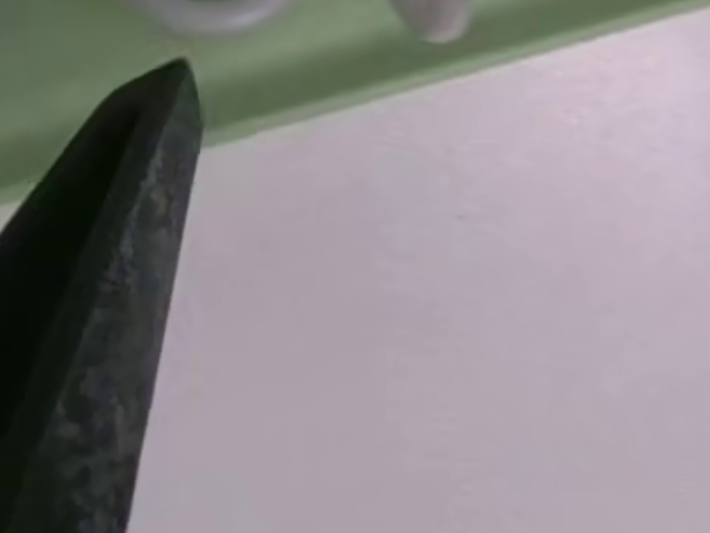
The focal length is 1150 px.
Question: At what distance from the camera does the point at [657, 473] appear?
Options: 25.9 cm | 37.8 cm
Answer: 25.9 cm

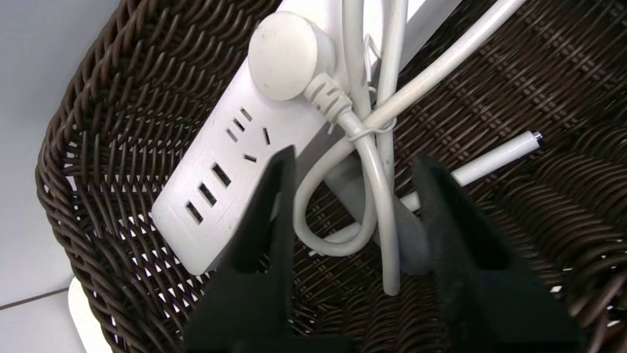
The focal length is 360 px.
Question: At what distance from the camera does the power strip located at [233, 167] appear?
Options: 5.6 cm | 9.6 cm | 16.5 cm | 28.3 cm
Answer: 16.5 cm

